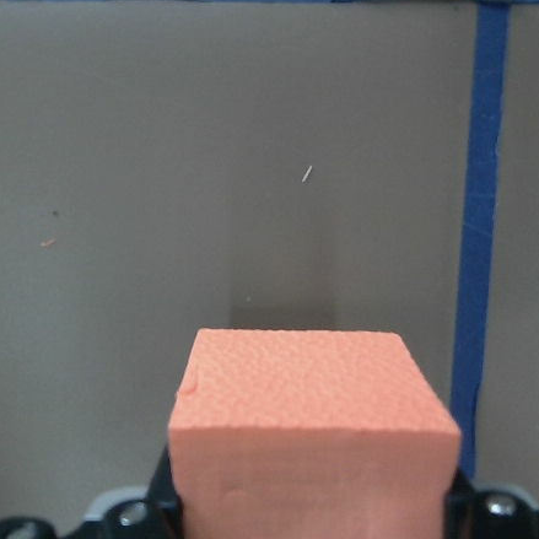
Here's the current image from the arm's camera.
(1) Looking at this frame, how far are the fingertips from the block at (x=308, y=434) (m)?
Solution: 0.052 m.
